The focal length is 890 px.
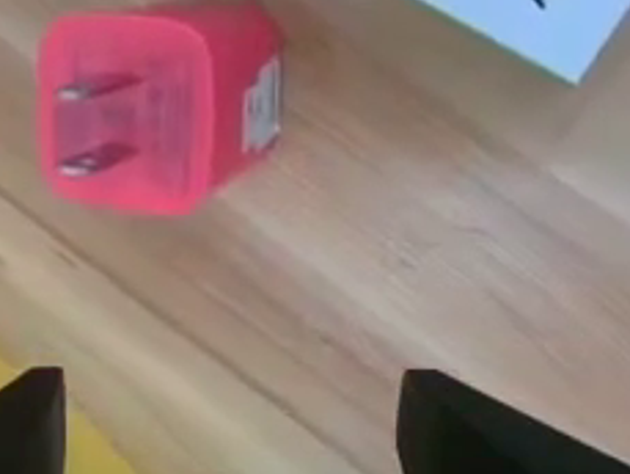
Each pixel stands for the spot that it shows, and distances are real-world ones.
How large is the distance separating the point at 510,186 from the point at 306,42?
4.7cm

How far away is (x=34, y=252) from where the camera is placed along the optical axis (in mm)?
210

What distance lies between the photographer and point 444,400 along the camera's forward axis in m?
0.097

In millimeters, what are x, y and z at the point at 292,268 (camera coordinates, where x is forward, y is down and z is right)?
(192, 7, -5)

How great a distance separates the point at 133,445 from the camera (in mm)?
218

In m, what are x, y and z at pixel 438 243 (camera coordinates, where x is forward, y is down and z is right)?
(0.182, 0.001, 0.023)

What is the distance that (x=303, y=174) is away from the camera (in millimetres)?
186

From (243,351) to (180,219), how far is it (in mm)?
33

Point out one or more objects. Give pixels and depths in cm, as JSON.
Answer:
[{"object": "small pink-red plug cube", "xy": [158, 103], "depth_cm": 14.7}]

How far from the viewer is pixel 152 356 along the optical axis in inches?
8.24

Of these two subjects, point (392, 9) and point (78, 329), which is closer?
point (392, 9)

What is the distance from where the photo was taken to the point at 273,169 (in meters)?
0.187

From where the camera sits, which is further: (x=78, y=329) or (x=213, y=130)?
(x=78, y=329)

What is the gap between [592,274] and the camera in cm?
17.6

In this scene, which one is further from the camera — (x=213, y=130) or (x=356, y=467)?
(x=356, y=467)

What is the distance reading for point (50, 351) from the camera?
8.58 inches

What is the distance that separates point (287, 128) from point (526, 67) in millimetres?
46

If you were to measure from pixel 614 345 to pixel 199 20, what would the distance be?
0.098 meters
